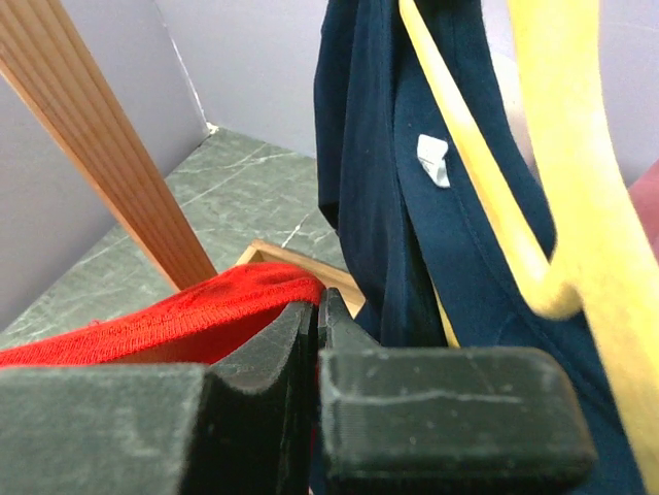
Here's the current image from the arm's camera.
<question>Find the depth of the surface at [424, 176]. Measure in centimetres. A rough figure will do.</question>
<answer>14</answer>
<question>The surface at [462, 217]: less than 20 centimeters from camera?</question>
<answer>yes</answer>
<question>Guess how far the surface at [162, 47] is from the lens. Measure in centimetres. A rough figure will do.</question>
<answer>67</answer>
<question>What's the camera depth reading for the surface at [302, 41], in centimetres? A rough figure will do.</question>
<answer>57</answer>
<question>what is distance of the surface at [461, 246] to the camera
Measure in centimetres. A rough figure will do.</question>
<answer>13</answer>
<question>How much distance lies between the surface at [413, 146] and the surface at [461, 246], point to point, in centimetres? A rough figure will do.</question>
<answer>4</answer>
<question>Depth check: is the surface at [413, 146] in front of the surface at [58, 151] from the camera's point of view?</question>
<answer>yes</answer>
